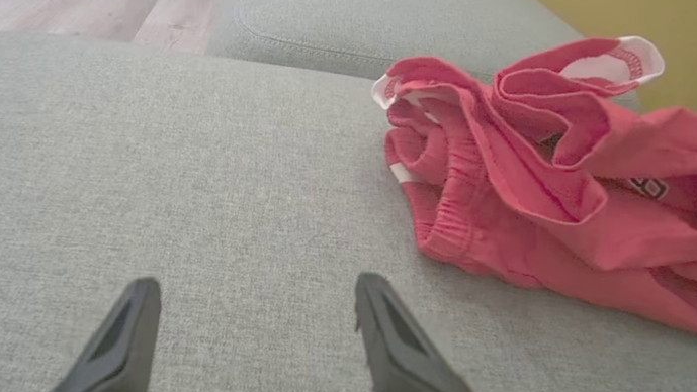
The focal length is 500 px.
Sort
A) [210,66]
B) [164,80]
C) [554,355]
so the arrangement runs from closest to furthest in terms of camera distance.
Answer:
[554,355] < [164,80] < [210,66]

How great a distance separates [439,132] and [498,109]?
2.7 cm

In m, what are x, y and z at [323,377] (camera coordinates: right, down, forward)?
(-0.009, 0.066, 0.176)

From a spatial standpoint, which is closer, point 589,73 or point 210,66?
point 589,73

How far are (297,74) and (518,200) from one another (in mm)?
256

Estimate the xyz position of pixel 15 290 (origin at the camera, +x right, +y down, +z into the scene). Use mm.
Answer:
(-127, 35, 168)

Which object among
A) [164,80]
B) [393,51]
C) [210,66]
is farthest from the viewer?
[393,51]

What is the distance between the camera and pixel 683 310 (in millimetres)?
228

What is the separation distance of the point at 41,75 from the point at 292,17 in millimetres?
351

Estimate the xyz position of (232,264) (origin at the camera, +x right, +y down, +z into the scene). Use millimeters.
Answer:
(-50, 29, 206)

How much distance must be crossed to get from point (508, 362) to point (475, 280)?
0.042 meters

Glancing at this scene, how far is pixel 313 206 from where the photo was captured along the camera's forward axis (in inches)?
9.83

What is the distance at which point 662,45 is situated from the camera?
757 mm

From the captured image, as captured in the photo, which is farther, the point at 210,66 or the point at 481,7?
the point at 481,7

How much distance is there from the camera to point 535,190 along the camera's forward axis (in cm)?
21.1

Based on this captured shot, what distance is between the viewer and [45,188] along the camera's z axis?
0.707ft

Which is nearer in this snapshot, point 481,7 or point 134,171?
point 134,171

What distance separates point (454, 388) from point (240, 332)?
0.397ft

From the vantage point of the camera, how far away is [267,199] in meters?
0.245

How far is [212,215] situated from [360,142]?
0.119 metres

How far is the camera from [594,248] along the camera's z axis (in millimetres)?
205

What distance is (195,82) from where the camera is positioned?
0.346 meters

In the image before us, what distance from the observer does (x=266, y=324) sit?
0.186 m
